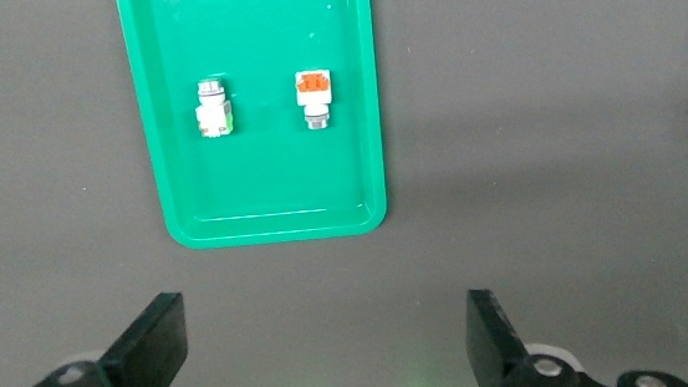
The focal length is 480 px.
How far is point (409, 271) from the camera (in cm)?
62.9
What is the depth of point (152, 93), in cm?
53.4
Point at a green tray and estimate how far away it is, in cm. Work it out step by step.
Pixel: (250, 18)
Endpoints: (140, 107), (375, 84)
Size in the image = sqrt((375 - 140)**2 + (107 - 84)**2) = 236 px
True size ~ 26.2 cm
Distance from the camera = focal length * true size / size in the image = 480 * 26.2 / 236 = 53.3 cm
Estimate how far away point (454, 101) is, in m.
0.567
